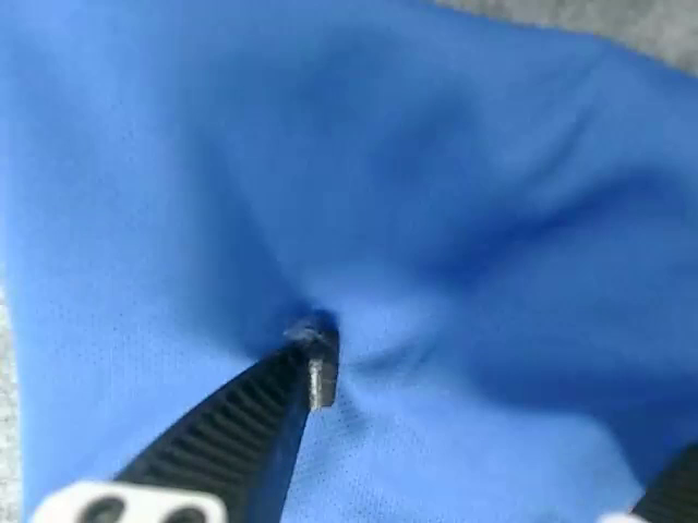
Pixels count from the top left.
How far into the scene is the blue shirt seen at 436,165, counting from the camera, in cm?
11.2 cm
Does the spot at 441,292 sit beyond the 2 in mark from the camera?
yes
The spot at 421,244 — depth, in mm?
119 mm
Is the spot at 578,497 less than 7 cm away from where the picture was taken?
no
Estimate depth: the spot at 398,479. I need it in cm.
14.3 cm
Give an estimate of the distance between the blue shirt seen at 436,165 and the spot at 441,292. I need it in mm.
31 mm
